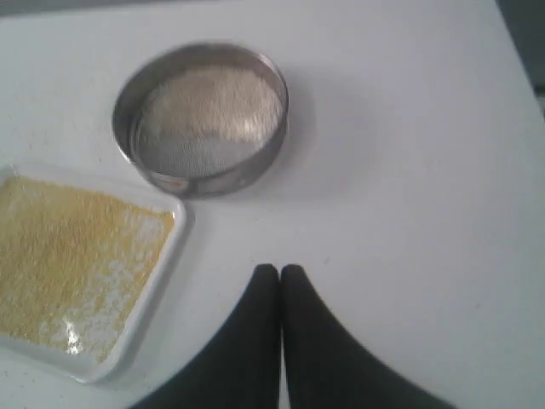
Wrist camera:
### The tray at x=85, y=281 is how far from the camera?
44.2 centimetres

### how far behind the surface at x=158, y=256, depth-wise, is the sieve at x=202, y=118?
8.8 centimetres

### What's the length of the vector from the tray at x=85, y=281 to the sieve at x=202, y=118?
23.5 centimetres

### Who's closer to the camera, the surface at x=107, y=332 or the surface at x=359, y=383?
the surface at x=359, y=383

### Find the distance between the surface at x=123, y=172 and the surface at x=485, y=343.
42.6 centimetres

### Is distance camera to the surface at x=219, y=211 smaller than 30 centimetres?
no

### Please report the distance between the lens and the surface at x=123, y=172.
51.4 centimetres

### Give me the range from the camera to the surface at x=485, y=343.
37.8 centimetres

